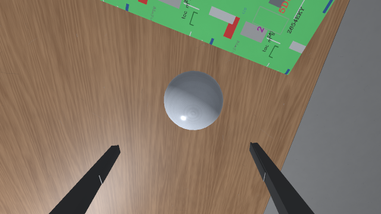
checking depth order, the ball @ (x=193, y=100) or the point at (x=29, y=162) nearer the camera? -> The ball @ (x=193, y=100).
checking depth order, the point at (x=353, y=146) or the point at (x=25, y=47) nearer the camera? -> The point at (x=25, y=47).
checking depth order, the point at (x=261, y=8) or the point at (x=151, y=63) nearer the camera? -> The point at (x=261, y=8).
checking depth order, the point at (x=310, y=167) or the point at (x=301, y=89) nearer the camera? -> The point at (x=301, y=89).
how far the point at (x=353, y=146) from the ball @ (x=193, y=100) -> 143.7 cm.
Between the point at (x=151, y=63) and the point at (x=301, y=89), what's the distance? -> 19.4 cm.
